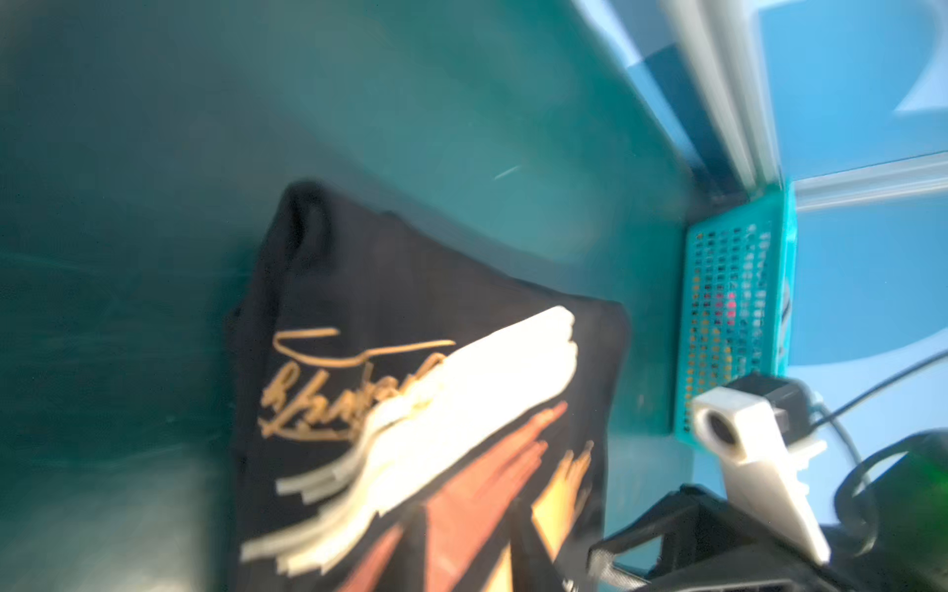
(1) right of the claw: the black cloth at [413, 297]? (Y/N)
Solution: N.
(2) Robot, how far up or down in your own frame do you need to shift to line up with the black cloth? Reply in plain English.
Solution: Shift 3.4 cm up to line up.
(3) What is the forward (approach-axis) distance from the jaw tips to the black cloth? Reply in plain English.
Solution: The black cloth: 5.1 cm.
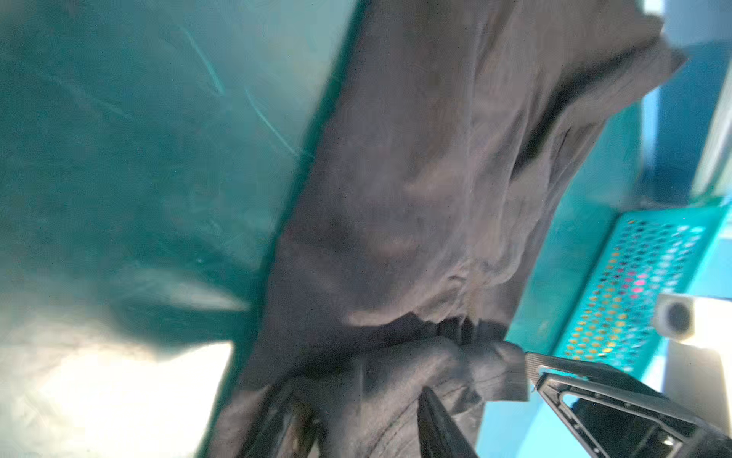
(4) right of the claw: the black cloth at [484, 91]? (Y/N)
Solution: Y.
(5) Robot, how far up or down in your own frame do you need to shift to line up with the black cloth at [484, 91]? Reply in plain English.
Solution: Shift 9.0 cm up to line up.
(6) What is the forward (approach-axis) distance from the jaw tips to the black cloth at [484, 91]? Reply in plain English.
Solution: The black cloth at [484, 91]: 6.7 cm.
